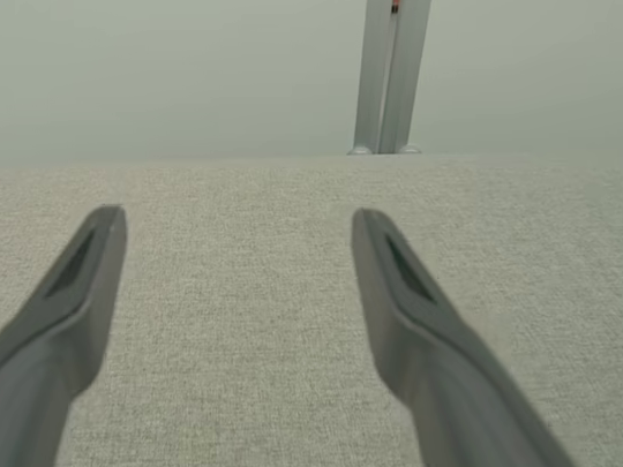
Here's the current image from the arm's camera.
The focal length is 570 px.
distance camera the spot at pixel (358, 39)
In metres, please. Answer in JSON. Answer: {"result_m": 0.725}
Judging from the image, how far is the spot at pixel (562, 19) from the spot at pixel (5, 24)? In metres, please. Answer in JSON. Answer: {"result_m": 0.704}
Which is nearer to us in this shot, the spot at pixel (217, 427) or the spot at pixel (540, 308)? Answer in JSON. Answer: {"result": "spot at pixel (217, 427)"}
Estimate the camera's range to the spot at pixel (241, 298). In metres, please. Answer in JSON. Answer: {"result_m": 0.309}
How far off is the spot at pixel (354, 47) from whoever took this picture? In metres, please. Answer in JSON. Answer: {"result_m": 0.730}
Of the spot at pixel (562, 19) and the spot at pixel (5, 24), is the latter farther from the camera? Answer in JSON. Answer: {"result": false}
